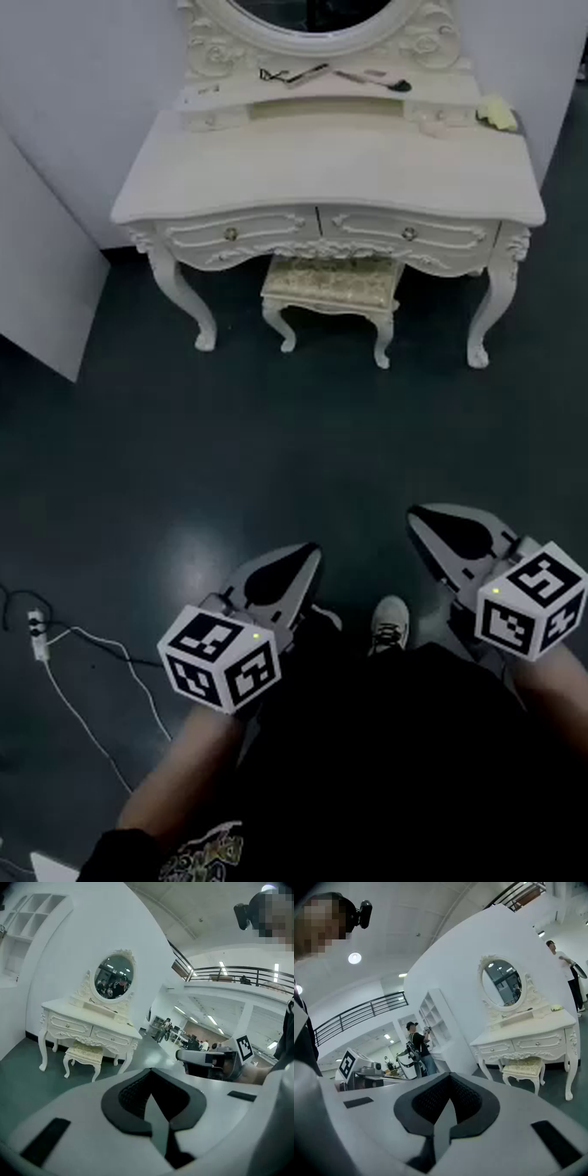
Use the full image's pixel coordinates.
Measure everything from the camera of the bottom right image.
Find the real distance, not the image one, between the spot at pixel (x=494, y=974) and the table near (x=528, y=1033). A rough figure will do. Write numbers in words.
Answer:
seventy-five centimetres
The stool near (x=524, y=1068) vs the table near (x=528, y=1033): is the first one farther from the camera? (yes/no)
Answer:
yes
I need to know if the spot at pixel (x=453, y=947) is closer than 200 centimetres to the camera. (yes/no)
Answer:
yes
